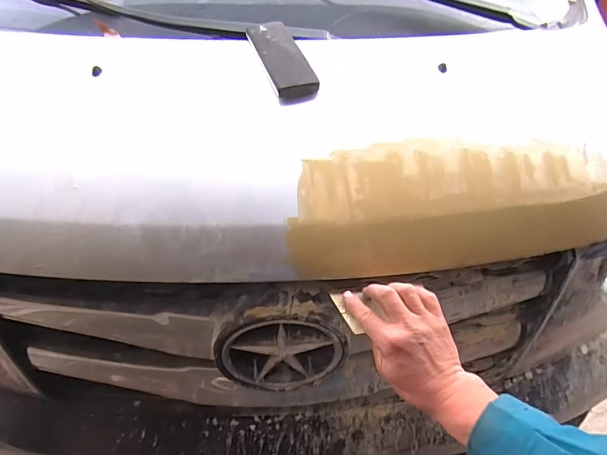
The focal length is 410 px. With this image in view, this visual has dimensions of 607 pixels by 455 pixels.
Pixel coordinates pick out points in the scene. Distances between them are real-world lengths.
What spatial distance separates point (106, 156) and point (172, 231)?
6.09 inches

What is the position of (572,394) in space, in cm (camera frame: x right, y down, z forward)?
(48.9, 30.4, 73.9)

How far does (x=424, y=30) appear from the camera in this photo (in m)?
0.899

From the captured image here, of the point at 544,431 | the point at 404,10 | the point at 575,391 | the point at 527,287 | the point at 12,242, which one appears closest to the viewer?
the point at 544,431

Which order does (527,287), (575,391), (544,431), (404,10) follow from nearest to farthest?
(544,431), (527,287), (575,391), (404,10)

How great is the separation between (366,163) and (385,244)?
0.121m

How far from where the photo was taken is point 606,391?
782 millimetres

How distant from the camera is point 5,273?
576mm

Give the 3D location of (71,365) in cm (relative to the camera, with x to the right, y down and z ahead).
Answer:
(-36.9, 22.0, 64.6)

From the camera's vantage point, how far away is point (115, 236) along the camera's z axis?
539mm

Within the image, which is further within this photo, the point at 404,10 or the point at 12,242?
the point at 404,10

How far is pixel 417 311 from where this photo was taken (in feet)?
1.605

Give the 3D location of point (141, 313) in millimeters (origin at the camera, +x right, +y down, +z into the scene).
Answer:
(-241, 128, 606)

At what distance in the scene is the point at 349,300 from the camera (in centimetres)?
53.8

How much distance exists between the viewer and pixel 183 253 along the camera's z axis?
53.7 cm

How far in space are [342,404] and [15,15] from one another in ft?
3.423

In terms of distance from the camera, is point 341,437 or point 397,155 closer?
point 397,155

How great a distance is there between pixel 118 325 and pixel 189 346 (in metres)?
0.110

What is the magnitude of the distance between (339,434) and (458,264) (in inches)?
13.96

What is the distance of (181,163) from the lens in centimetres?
58.7

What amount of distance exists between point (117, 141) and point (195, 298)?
258 millimetres

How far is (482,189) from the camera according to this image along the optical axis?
1.931ft
